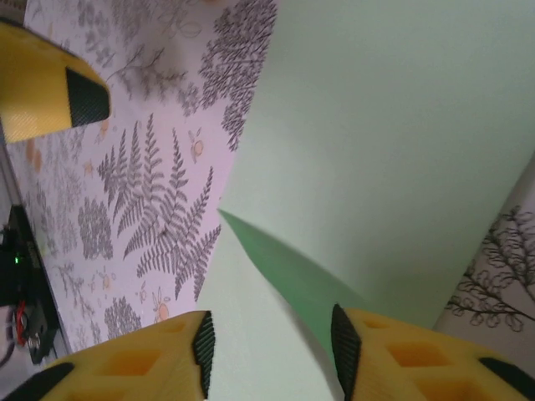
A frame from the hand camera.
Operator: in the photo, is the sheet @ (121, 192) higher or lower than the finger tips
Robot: higher
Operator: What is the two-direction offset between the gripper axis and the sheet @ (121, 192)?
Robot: left by 10.6 cm, down by 2.2 cm
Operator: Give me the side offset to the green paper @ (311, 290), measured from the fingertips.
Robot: right by 1.5 cm
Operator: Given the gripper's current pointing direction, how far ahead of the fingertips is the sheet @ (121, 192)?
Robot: 14.4 cm
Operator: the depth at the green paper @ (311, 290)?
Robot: 12.6 cm
